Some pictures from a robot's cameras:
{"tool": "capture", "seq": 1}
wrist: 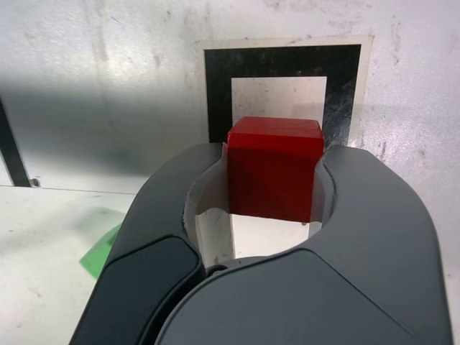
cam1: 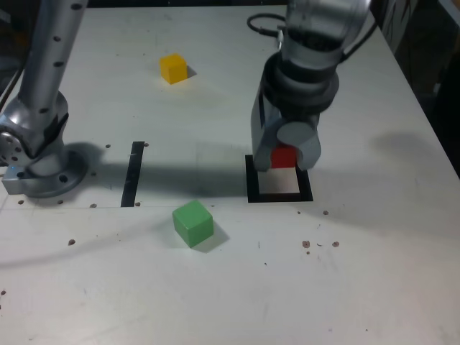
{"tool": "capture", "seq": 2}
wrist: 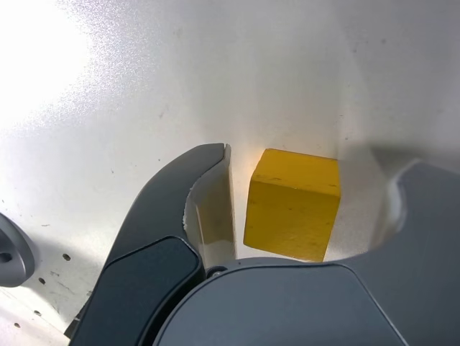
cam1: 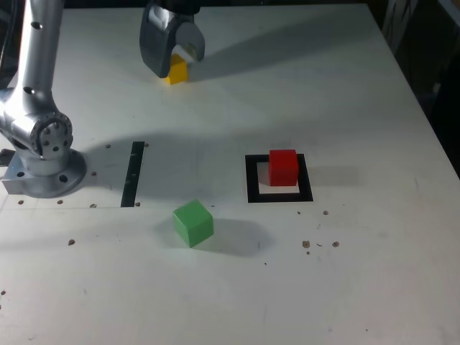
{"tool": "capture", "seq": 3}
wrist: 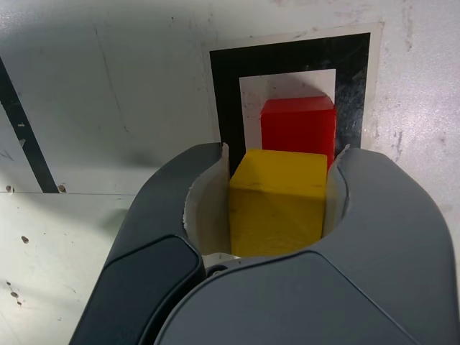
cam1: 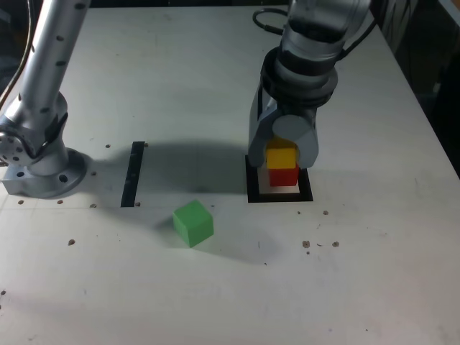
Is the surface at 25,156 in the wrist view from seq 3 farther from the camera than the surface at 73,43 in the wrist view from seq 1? yes
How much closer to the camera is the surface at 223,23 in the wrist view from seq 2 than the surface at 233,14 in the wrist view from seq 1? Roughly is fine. 3cm
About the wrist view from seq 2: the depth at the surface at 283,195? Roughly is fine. 12cm
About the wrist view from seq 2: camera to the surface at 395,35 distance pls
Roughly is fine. 12cm
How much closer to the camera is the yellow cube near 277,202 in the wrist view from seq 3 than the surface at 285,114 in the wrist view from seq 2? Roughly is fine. 4cm
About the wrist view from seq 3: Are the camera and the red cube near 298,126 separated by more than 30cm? no
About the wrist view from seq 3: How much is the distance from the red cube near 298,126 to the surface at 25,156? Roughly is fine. 25cm
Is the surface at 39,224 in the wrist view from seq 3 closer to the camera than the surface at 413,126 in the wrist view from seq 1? no
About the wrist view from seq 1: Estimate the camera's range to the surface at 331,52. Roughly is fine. 17cm
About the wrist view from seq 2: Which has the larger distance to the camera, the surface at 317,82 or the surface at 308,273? the surface at 317,82
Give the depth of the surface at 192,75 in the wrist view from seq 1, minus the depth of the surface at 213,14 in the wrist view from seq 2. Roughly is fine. 5cm
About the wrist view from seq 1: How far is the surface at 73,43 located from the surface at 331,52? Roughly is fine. 18cm
